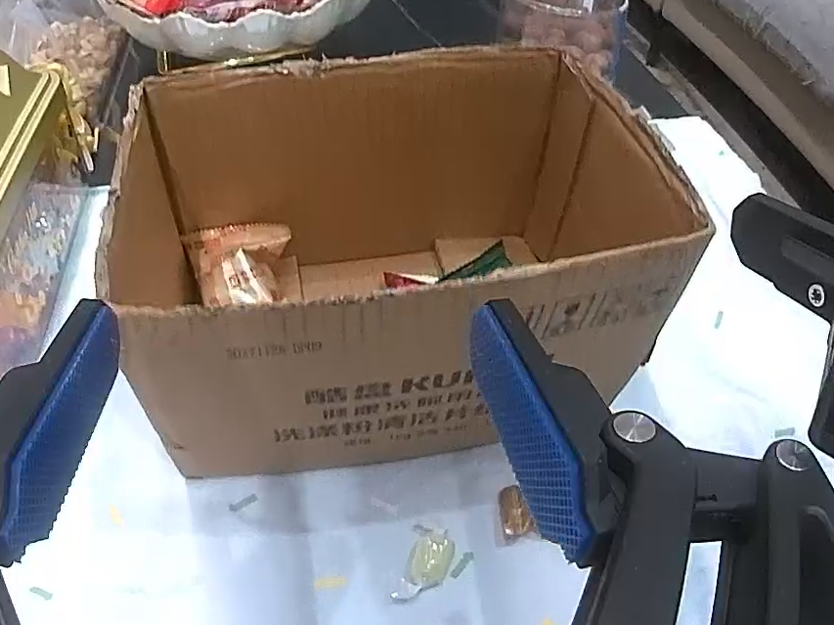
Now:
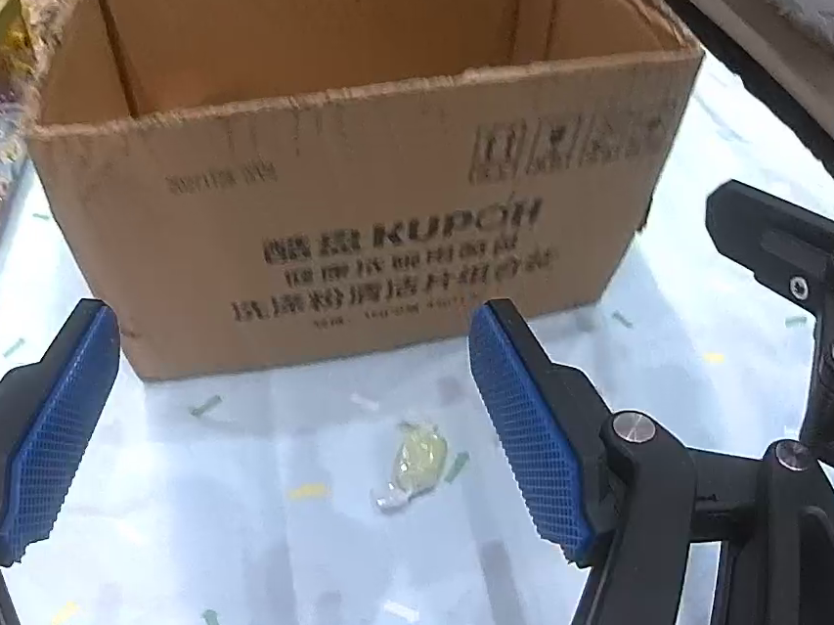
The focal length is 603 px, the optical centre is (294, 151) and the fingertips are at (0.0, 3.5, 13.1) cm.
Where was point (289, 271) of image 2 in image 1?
[327, 409]
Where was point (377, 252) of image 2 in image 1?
[405, 396]
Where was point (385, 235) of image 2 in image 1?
[413, 385]
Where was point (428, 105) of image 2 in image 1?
[458, 297]
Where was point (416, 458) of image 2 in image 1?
[427, 557]
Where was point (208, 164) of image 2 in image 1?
[263, 340]
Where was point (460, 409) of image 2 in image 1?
[469, 513]
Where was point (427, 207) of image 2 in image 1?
[451, 366]
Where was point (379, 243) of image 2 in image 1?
[407, 390]
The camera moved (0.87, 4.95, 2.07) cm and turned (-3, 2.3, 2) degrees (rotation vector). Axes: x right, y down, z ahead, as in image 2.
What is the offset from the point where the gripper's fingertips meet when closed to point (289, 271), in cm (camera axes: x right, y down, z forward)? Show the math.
Same point in image 1: (327, 409)
Lens distortion: too large to triangulate
Depth ≈ 21.4 cm
Right of the camera = (x - centre x) * depth / focal length = (289 - 294) * 21.4 / 603 = -0.2 cm
Down from the camera = (y - centre y) * depth / focal length = (271 - 151) * 21.4 / 603 = 4.3 cm
Offset = (right, down, depth) - fingertips = (-0.2, 4.3, 21.4) - (0.0, 3.5, 13.1) = (-0.2, 0.8, 8.3) cm
Between the fingers? no
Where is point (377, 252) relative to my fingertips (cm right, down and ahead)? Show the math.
Same point in image 1: (405, 396)
Lens distortion: too large to triangulate
Depth ≈ 21.4 cm
Right of the camera = (x - centre x) * depth / focal length = (377 - 294) * 21.4 / 603 = 2.9 cm
Down from the camera = (y - centre y) * depth / focal length = (252 - 151) * 21.4 / 603 = 3.6 cm
Offset = (right, down, depth) - fingertips = (2.9, 3.6, 21.4) - (0.0, 3.5, 13.1) = (2.9, 0.1, 8.3) cm
Between the fingers? no
